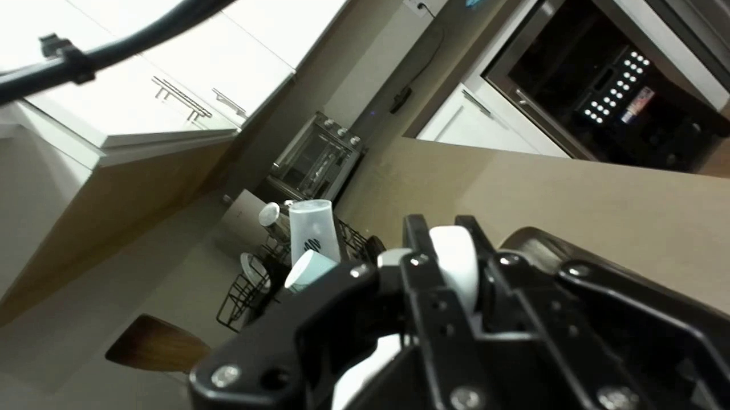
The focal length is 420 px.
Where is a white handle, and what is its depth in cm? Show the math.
Position in the image: (456, 259)
Edge pixels: (448, 225), (472, 312)
Apparent size = sqrt((472 - 448)^2 + (312 - 225)^2) = 90 px
True size ≈ 3.2 cm
Depth = focal length * true size / apparent size = 420 * 3.2 / 90 = 14.9 cm
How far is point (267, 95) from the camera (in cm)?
141.3
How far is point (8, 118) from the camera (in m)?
0.488
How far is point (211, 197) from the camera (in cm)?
158.9
